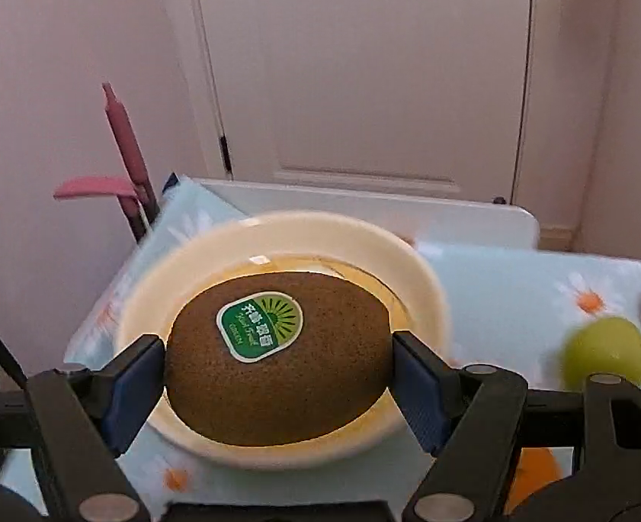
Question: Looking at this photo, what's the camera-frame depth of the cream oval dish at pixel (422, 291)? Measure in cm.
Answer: Close to 35.6 centimeters.

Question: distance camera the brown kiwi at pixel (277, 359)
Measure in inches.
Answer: Somewhere near 5.1 inches.

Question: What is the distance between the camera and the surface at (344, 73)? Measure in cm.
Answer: The surface at (344, 73) sits about 127.7 centimeters away.

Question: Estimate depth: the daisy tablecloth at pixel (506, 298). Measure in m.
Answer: Looks like 0.381 meters.

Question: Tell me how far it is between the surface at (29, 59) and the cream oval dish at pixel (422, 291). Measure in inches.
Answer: Just about 31.1 inches.

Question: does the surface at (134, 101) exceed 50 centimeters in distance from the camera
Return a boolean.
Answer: True

